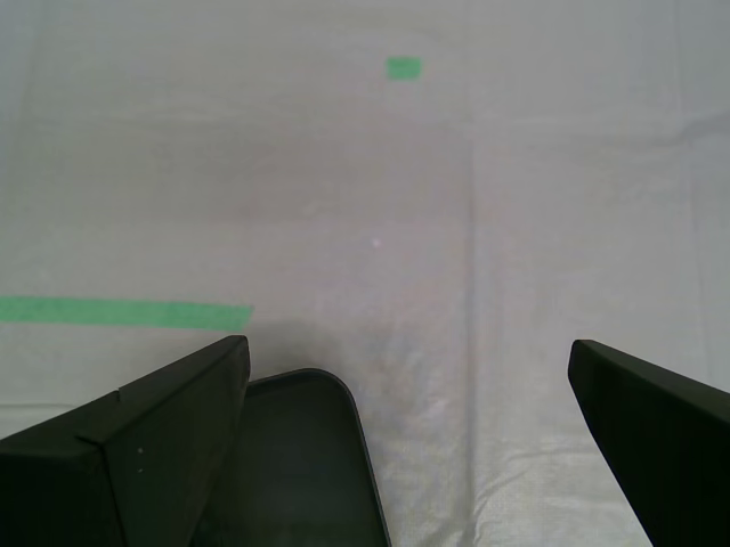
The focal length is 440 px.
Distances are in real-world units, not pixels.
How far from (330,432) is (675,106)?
1.209 ft

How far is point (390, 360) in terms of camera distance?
1.031ft

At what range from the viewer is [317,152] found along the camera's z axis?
34.4 cm

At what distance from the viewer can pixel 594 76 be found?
0.355 metres

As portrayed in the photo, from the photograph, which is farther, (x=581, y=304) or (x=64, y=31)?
(x=64, y=31)

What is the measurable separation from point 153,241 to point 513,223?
272 mm

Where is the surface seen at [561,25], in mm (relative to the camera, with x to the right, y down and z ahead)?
(157, -208, 364)

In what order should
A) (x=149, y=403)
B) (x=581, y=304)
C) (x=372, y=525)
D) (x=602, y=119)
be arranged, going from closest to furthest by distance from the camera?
1. (x=149, y=403)
2. (x=372, y=525)
3. (x=581, y=304)
4. (x=602, y=119)

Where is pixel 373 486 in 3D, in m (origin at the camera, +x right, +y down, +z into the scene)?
(0.000, 0.135, 0.283)

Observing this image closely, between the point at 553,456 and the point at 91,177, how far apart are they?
39.9 cm

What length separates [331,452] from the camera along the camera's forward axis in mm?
302

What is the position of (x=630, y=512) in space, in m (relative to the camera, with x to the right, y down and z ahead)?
(0.172, 0.159, 0.293)

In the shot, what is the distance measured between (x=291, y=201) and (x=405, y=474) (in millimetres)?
213

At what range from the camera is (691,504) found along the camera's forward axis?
7.2cm

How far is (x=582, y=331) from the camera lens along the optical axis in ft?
1.037

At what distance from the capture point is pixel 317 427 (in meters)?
0.306

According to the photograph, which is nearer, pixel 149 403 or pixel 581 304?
pixel 149 403

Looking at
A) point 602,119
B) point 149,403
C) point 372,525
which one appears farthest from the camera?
point 602,119

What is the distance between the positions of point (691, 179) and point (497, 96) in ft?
0.535

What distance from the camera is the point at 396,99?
352 mm

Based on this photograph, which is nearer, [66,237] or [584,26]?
[66,237]

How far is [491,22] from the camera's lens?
14.35 inches

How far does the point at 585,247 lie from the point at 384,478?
8.68 inches
